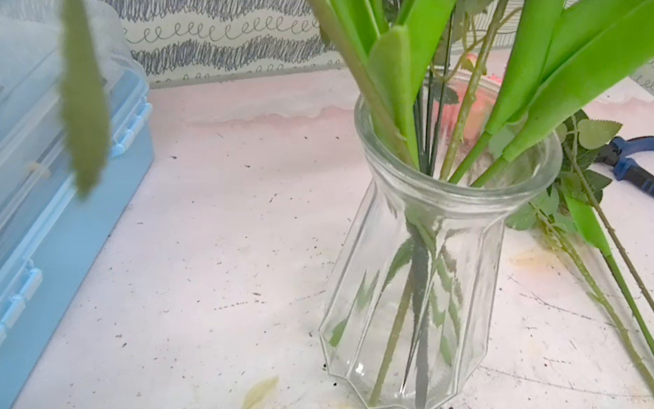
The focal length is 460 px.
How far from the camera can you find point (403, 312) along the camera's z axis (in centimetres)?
24.1

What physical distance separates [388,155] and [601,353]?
0.867ft

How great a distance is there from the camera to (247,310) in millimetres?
342

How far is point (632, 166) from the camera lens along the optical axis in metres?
0.452

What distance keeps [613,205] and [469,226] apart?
345 mm

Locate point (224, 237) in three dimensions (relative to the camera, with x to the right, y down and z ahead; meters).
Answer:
(-0.077, 0.026, 0.387)

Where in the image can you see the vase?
(420,285)

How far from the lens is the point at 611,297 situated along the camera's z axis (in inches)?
14.05

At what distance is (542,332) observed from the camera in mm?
334

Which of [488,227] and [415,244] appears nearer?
[488,227]

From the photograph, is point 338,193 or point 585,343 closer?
point 585,343

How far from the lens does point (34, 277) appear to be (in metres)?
0.277

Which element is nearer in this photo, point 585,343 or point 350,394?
point 350,394

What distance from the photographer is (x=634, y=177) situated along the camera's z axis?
17.81 inches

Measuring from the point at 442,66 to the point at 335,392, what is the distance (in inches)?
7.93

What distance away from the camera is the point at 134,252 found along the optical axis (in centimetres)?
37.5

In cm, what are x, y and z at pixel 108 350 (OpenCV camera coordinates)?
(-13.3, 8.7, 32.1)

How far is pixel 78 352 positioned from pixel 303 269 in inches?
5.84
